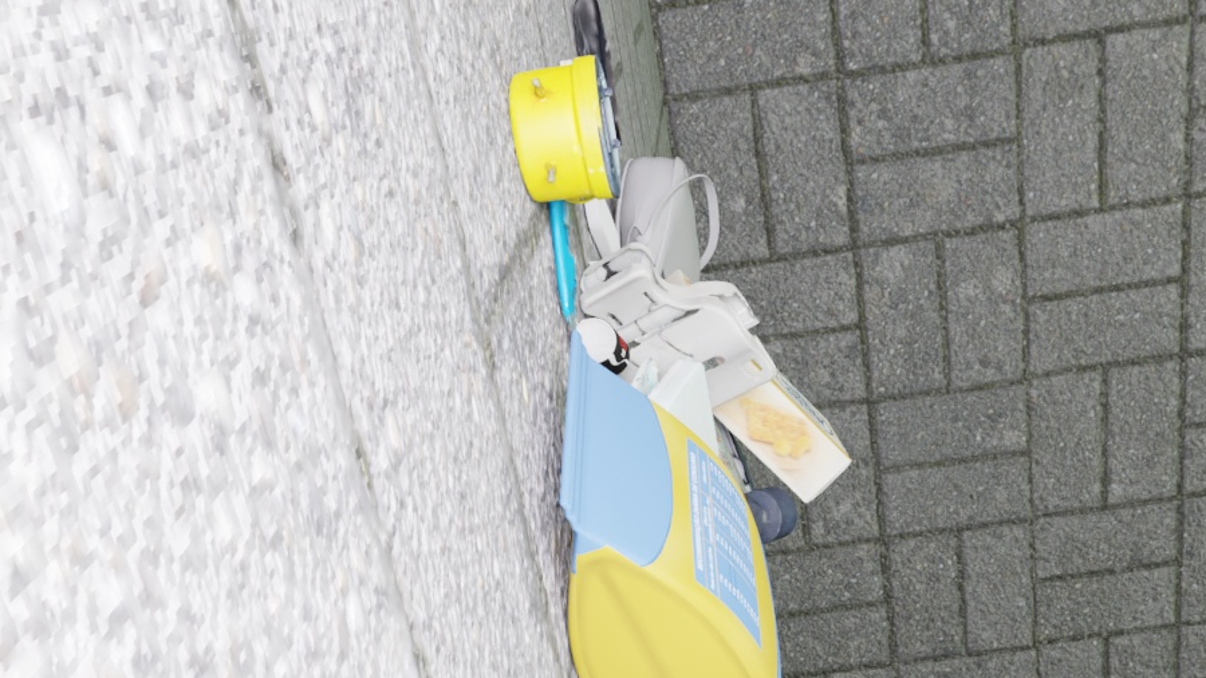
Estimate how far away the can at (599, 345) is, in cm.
84.6
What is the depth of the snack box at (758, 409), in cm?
106.8
